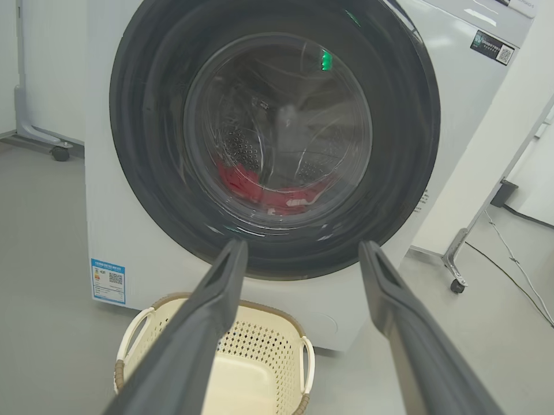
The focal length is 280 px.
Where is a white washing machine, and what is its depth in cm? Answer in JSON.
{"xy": [285, 111], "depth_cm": 44.2}
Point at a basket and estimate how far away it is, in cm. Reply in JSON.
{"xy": [257, 384], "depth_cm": 52.9}
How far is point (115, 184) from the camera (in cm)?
42.8
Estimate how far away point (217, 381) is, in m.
0.521
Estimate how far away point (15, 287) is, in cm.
50.7
